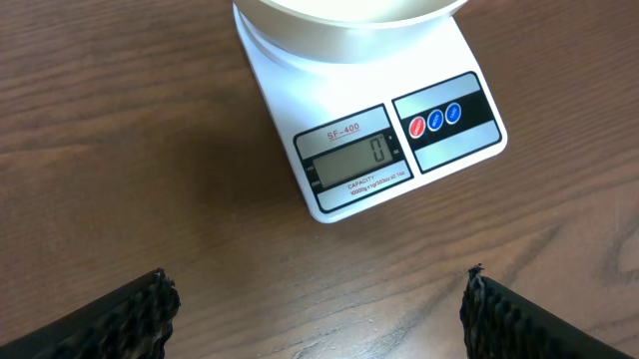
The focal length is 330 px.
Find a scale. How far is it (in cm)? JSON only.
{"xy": [386, 121], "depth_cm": 22.1}
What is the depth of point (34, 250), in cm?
20.7
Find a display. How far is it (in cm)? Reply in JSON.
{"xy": [364, 155], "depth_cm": 21.7}
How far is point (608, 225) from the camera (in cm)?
23.7
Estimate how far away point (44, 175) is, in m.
0.217
